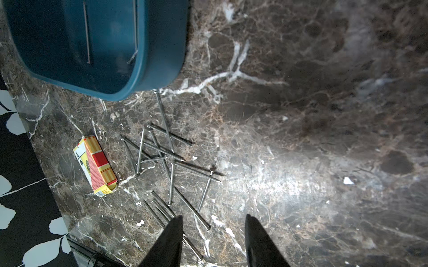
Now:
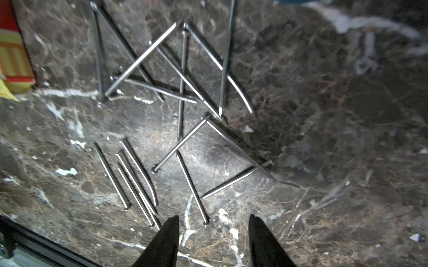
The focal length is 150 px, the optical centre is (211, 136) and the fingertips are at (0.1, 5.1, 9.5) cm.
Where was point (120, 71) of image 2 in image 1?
[137, 159]
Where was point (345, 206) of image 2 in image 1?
[276, 179]
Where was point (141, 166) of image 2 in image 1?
[165, 204]
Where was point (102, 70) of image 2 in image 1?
[133, 162]
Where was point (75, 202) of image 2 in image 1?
[149, 242]
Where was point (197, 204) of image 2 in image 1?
[198, 217]
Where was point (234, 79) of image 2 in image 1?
[175, 137]
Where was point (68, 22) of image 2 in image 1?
[119, 149]
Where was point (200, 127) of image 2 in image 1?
[175, 168]
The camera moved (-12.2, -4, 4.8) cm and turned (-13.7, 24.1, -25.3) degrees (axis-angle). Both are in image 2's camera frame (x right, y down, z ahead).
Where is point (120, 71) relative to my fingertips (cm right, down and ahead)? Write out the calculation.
Match in image 1: (137, 159)
Lens distortion: small
Corrected for the turn = (137, 159) rotated by (13.7, -24.1, 25.3) degrees = (34, 59)
Parallax in x = 34 - 120 = -86 px
Pixels from centre = 34 - 211 = -177 px
Depth = (focal length · move right - pixels from centre · move ahead) / parallax = (150 · (-12.2) - (-177) · 4.8) / (-86) = (-1830 - (-849.6)) / (-86) = -980.4 / (-86) = 11.4 cm
Right of the camera ≈ -6.9 cm
Down from the camera ≈ -4.6 cm
Offset = (right, down, depth) - fingertips = (-6.9, -4.6, 11.4) - (0.1, 5.1, 9.5) = (-7.0, -9.7, 1.9) cm
If I closed now, would that point be between the fingertips? no
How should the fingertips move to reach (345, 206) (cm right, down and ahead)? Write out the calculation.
Match in image 1: (276, 179)
Lens distortion: small
Corrected for the turn = (276, 179) rotated by (13.7, -24.1, 25.3) degrees = (195, 149)
Parallax in x = 195 - 345 = -150 px
Pixels from centre = 195 - 211 = -16 px
Depth = (focal length · move right - pixels from centre · move ahead) / parallax = (150 · (-12.2) - (-16) · 4.8) / (-150) = (-1830 - (-76.8)) / (-150) = -1753.2 / (-150) = 11.7 cm
Right of the camera ≈ 10.5 cm
Down from the camera ≈ 5.1 cm
Offset = (right, down, depth) - fingertips = (10.5, 5.1, 11.7) - (0.1, 5.1, 9.5) = (10.4, 0.0, 2.2) cm
If I closed now, would that point be between the fingertips? no
